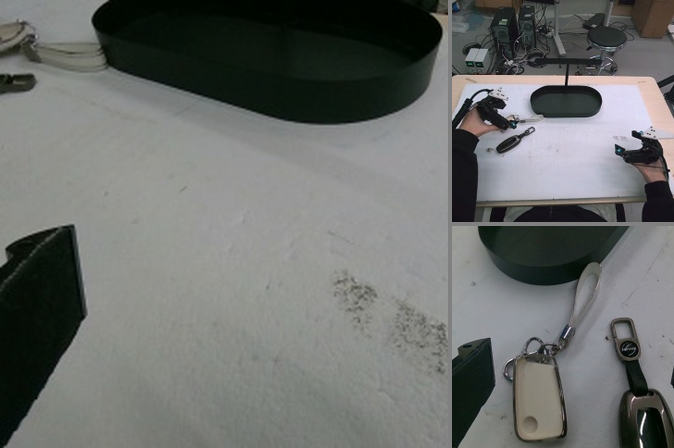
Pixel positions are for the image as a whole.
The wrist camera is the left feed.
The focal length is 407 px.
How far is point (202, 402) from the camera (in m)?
0.14
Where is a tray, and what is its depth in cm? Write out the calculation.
Pixel: (275, 57)
Endpoints: (106, 61), (433, 61)
Apparent span = 433 - 106 = 327 px
Real span ≈ 24.8 cm
Depth = focal length × real span / apparent span = 407 × 24.8 / 327 = 30.9 cm
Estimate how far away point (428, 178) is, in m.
0.22
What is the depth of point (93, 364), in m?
0.16
